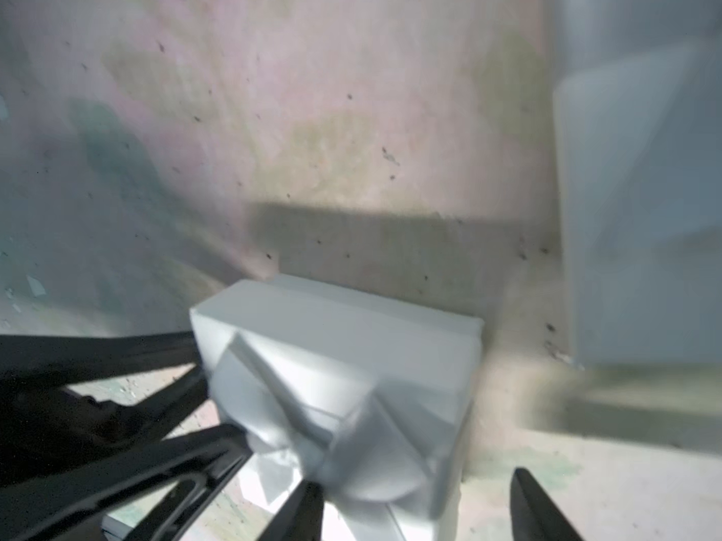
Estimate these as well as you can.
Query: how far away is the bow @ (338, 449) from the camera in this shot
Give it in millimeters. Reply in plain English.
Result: Looking through the camera, the bow @ (338, 449) is about 81 mm away.
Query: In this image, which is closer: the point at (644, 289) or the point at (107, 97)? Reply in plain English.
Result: Looking at the point at (644, 289) and the point at (107, 97), the camera sits closer to the point at (644, 289).
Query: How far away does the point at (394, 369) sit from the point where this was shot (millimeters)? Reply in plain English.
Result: The distance from the camera to the point at (394, 369) is 74 mm.
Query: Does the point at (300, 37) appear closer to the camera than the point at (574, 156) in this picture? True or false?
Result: false
